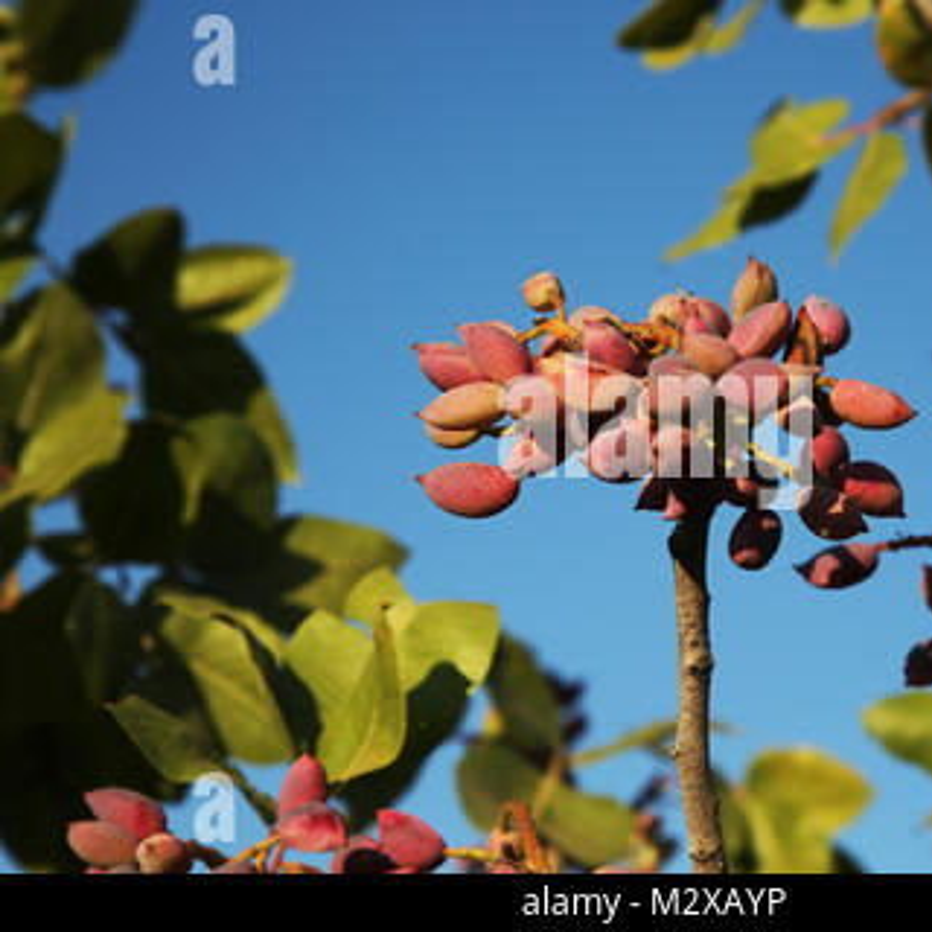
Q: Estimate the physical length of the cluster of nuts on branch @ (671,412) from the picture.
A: 10.9 cm
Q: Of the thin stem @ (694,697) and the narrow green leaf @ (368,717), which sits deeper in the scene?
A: the narrow green leaf
